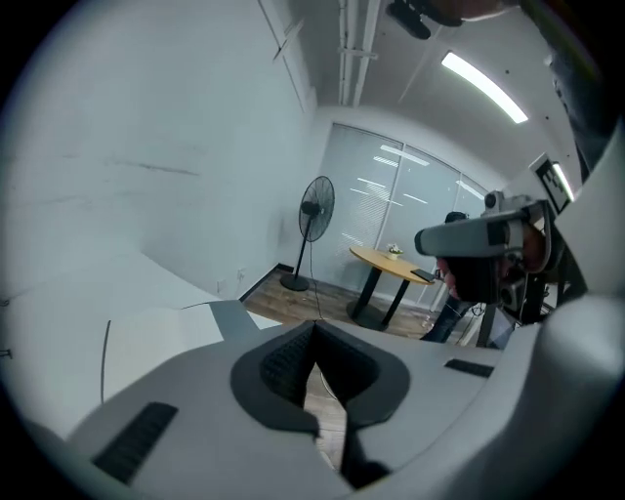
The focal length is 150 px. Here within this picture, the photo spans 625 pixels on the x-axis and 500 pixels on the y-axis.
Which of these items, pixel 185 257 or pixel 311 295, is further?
pixel 311 295

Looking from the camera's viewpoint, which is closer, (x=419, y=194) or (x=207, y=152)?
(x=207, y=152)

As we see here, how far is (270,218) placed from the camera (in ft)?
5.043

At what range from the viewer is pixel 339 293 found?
6.988ft

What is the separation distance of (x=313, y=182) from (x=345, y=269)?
1.333m

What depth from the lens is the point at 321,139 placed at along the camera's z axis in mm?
1826

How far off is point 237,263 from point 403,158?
252.7 centimetres

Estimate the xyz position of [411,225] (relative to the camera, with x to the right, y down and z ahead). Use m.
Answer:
(1.473, -0.382, 1.974)

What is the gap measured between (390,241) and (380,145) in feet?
4.703

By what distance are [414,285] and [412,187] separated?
5.096 feet

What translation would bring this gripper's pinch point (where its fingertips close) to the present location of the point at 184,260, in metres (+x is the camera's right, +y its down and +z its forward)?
(-0.649, -0.005, 0.481)

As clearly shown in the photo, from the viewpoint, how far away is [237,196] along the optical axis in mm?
891

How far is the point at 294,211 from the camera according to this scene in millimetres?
2066

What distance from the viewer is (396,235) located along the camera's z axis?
6.665 feet

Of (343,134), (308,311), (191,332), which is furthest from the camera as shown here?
(343,134)

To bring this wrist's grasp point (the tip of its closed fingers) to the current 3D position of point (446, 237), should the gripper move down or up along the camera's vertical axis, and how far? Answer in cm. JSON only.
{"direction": "up", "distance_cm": 6.4}

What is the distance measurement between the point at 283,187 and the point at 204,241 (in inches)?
45.68

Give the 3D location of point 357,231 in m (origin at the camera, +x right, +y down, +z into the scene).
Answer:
(0.642, -0.270, 2.093)

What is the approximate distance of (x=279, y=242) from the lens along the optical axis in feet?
6.821

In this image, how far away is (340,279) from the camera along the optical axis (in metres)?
2.279

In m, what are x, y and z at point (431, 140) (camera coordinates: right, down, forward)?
(1.875, -1.768, 1.651)

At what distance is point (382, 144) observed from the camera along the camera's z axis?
1771 mm

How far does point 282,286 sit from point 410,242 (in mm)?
1988

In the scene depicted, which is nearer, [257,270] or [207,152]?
[207,152]

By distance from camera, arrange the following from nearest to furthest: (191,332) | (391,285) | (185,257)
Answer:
(191,332)
(185,257)
(391,285)

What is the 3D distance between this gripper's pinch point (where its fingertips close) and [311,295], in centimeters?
184.9

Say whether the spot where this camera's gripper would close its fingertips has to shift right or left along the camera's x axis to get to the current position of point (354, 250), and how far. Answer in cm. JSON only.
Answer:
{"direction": "right", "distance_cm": 42.7}
